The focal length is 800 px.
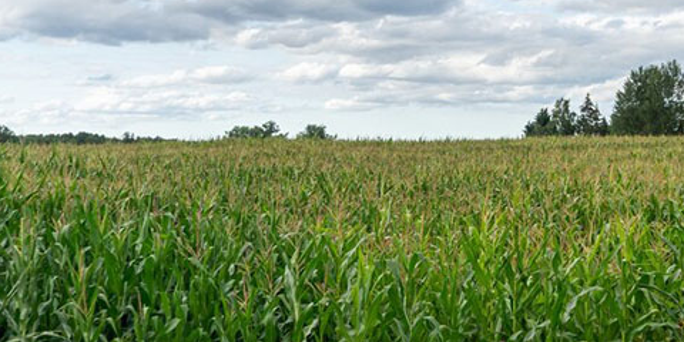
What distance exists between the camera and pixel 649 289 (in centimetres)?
731

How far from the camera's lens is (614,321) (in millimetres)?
7043

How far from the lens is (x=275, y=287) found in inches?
295

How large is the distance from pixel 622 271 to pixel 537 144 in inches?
920

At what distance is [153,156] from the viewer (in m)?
21.6

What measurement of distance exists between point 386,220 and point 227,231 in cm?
211

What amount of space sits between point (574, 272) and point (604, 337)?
83cm

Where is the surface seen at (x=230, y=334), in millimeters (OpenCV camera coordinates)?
(-924, 1363, 6928)

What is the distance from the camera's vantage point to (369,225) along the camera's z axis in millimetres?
12121

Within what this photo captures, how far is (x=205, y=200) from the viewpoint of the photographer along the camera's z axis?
38.5ft

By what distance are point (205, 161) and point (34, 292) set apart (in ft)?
42.0

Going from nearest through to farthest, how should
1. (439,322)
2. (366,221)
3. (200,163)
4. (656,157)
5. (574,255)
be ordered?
(439,322) → (574,255) → (366,221) → (200,163) → (656,157)

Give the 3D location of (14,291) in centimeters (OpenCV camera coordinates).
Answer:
(-287, 105, 745)

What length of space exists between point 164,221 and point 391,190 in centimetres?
590

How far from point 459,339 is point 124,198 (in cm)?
661

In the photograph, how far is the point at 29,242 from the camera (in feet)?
25.1

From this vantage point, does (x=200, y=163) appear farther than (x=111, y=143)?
No

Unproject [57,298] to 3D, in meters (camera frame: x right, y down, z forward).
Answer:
(-2.58, 1.15, 7.67)

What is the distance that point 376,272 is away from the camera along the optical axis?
24.5 ft

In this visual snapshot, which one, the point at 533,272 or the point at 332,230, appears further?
the point at 332,230

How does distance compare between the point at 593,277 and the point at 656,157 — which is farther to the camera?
the point at 656,157

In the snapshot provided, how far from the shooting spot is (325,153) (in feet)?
77.8

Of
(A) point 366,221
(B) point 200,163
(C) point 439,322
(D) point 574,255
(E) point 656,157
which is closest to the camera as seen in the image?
(C) point 439,322
